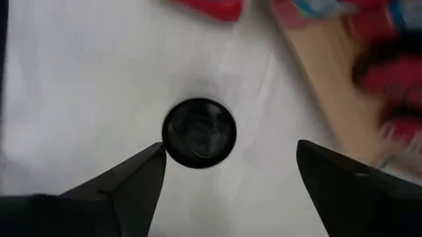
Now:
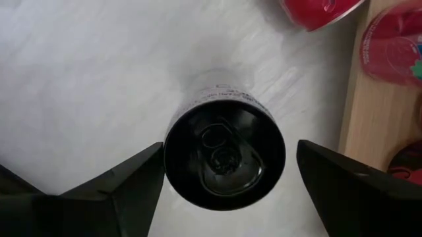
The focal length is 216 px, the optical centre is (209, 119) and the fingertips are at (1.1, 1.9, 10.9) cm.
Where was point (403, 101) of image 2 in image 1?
[332, 28]
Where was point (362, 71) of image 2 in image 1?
[290, 27]
